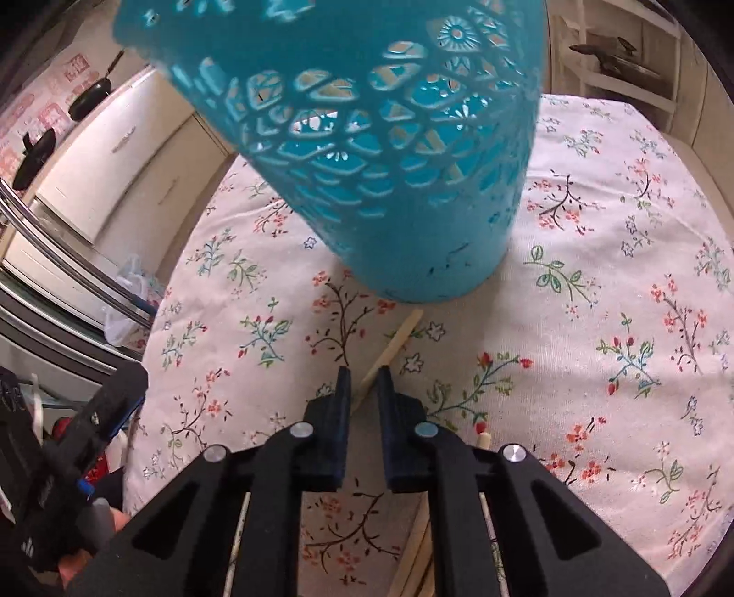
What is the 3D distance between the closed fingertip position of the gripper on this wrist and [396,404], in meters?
0.040

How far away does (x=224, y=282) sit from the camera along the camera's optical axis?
19.0cm

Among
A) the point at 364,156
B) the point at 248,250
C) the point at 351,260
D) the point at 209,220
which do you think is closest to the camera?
the point at 364,156

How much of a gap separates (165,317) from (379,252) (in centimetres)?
20.8

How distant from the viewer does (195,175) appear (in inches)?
40.65

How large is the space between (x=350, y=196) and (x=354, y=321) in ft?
0.274

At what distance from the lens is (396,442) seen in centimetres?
7.3

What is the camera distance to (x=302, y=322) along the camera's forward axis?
155mm

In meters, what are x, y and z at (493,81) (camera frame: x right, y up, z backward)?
(0.027, 0.048, -0.041)

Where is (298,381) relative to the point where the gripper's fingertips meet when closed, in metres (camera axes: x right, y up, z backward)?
(-0.037, -0.002, -0.011)

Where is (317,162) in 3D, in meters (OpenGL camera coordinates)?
(-0.012, 0.034, -0.060)

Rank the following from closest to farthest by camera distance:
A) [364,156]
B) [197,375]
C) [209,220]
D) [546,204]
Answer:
1. [364,156]
2. [546,204]
3. [197,375]
4. [209,220]

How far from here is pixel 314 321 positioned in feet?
0.500

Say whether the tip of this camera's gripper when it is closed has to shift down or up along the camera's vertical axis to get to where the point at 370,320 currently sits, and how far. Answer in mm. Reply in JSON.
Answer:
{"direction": "up", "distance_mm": 30}

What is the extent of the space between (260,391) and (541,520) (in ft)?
0.469

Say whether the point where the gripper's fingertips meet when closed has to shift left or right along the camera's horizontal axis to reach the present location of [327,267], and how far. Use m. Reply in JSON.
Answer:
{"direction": "left", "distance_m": 0.025}

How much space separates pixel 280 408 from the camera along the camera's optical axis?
0.136m

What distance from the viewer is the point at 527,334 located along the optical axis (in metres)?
0.114

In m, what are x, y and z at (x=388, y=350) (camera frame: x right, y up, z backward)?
(0.010, -0.020, -0.133)

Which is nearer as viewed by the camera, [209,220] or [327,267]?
[327,267]

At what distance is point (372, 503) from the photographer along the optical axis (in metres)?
0.103

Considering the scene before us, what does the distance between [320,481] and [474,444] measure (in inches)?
2.75

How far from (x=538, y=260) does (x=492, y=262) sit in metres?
0.033

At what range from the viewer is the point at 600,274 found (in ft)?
0.363

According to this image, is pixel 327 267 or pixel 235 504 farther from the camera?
pixel 327 267

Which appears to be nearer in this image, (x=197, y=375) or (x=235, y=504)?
(x=235, y=504)

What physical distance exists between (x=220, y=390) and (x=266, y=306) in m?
0.061
